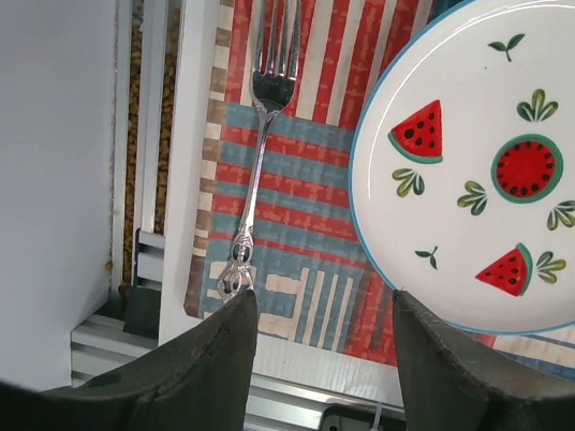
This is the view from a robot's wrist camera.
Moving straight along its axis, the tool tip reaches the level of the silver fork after 15.4 cm.
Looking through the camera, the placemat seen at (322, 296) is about 30.0 cm away.
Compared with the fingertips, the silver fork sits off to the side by 3.1 cm to the left.
